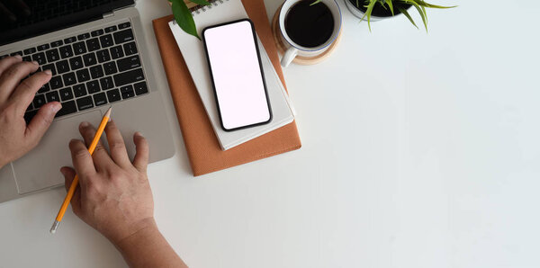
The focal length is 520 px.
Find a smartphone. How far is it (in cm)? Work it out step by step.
Position in the image: (237, 75)
Endpoints: (227, 22), (247, 127)
Size in the image = sqrt((247 - 227)^2 + (127 - 22)^2) = 107 px
True size: about 14.4 cm
Depth = focal length * true size / size in the image = 520 * 14.4 / 107 = 70.0 cm
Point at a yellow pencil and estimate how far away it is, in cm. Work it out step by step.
Position in the image: (76, 176)
Endpoints: (51, 233), (111, 107)
Size in the image = sqrt((111 - 51)^2 + (233 - 107)^2) = 140 px
True size: about 18.3 cm
Depth = focal length * true size / size in the image = 520 * 18.3 / 140 = 68.0 cm
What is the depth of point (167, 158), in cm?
72.3
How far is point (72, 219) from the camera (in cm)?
73.6
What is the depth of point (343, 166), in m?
0.738
